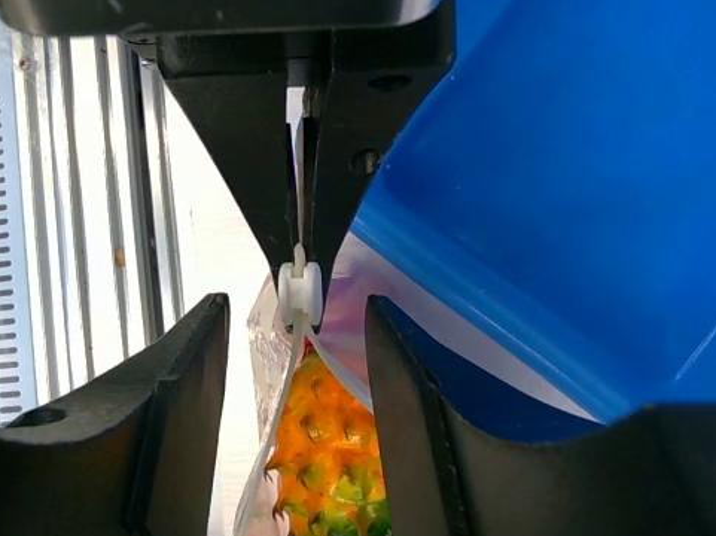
<question>Because of the blue tray near <575, 191>, which side of the frame is the safe lane, right or left?
A: left
B: right</question>
<answer>A</answer>
<question>With columns numbered from the left edge, is the column shift that would bring the blue tray near <575, 191> to the centre negative or positive?
A: negative
B: positive</question>
<answer>A</answer>
